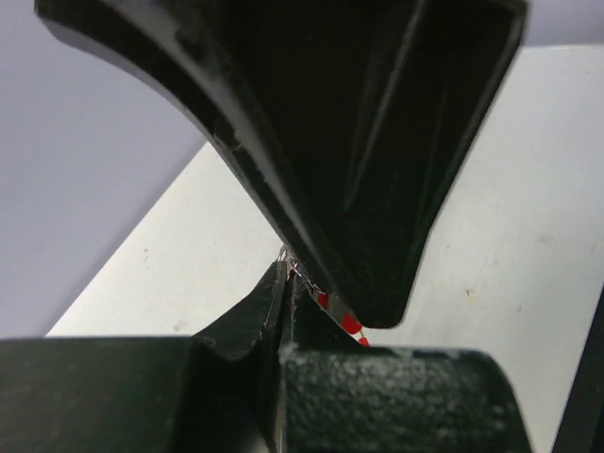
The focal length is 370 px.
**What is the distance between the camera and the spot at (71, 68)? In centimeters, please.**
57 cm

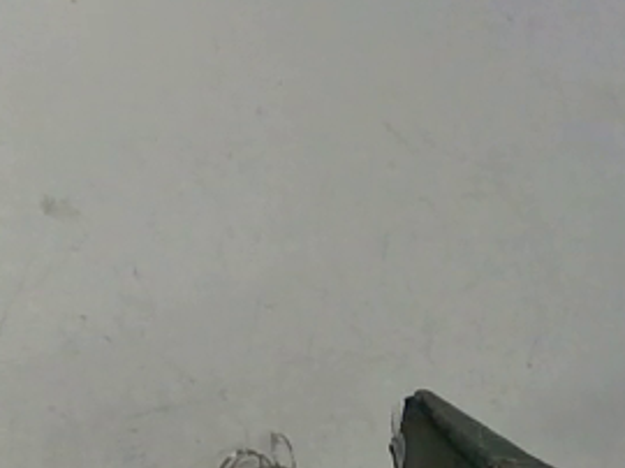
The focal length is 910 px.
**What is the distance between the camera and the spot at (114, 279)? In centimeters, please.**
47 cm

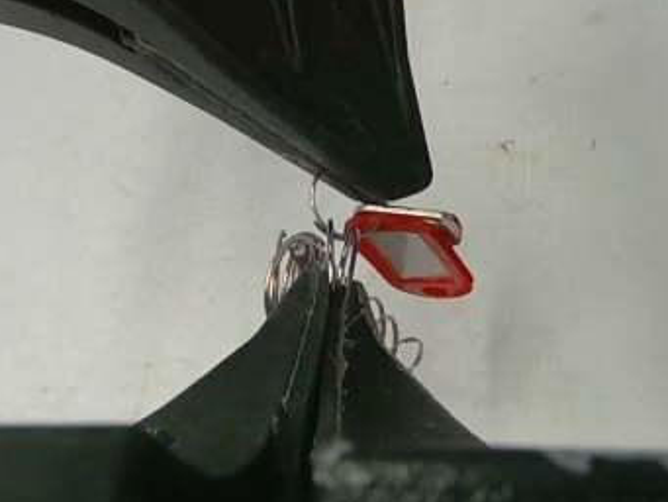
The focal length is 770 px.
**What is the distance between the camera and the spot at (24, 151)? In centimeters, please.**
61 cm

